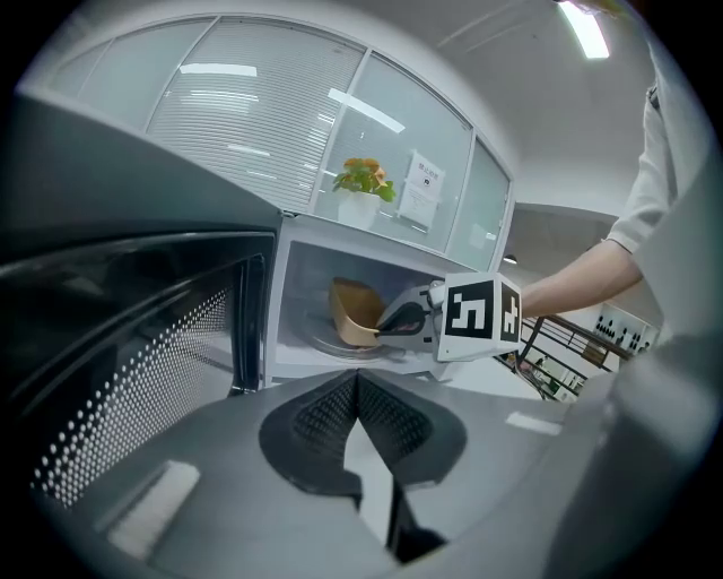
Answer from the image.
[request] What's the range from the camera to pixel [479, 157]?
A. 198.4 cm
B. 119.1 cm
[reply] B
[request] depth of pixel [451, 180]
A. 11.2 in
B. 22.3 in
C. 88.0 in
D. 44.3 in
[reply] D
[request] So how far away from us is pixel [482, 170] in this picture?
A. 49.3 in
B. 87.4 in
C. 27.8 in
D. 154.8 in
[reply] A
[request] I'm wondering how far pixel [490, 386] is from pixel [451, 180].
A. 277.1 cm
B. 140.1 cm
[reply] B
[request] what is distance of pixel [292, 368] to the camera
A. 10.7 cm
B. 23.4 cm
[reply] B
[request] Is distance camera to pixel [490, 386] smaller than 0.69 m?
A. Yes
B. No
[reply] A
